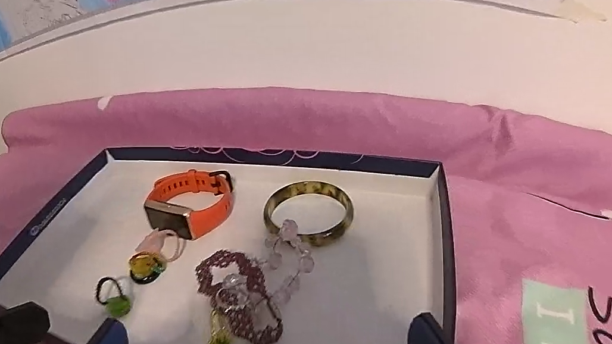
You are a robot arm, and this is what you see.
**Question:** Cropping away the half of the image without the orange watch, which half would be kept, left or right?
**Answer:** Left.

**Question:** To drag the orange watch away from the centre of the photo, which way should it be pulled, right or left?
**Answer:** Left.

